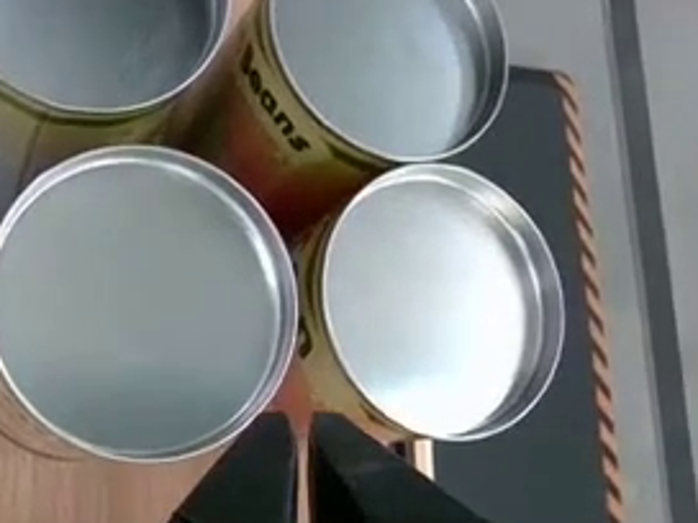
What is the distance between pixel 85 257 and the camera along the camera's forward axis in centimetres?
17.1

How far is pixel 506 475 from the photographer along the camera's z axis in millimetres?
1454

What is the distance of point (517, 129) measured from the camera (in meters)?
1.656

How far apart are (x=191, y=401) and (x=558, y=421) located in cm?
144.1

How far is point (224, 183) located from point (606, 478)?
1510 millimetres

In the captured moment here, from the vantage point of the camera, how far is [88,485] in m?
0.250

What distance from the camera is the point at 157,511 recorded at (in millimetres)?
258

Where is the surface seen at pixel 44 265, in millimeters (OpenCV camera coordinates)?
(-63, 1, 166)

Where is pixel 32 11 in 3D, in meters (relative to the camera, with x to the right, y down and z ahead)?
(-0.071, -0.056, 0.182)

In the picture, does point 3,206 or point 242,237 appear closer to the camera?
point 242,237

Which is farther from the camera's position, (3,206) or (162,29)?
(3,206)

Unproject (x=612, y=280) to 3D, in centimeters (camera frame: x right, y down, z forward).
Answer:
(49.8, 4.0, 169.4)

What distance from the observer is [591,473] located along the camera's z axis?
1.543 metres

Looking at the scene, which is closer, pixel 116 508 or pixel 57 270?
pixel 57 270

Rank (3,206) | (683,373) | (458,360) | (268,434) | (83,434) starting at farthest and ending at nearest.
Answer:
1. (683,373)
2. (3,206)
3. (458,360)
4. (83,434)
5. (268,434)

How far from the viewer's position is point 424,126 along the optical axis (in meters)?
0.222

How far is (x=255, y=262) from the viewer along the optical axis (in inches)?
7.46

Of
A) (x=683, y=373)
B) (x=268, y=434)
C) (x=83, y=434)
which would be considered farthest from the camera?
(x=683, y=373)

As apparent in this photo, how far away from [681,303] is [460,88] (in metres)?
1.660

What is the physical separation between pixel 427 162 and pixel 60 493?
147 mm

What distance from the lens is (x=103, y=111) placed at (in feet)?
0.592

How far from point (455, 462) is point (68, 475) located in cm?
122.2

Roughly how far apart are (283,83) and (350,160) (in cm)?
2.5
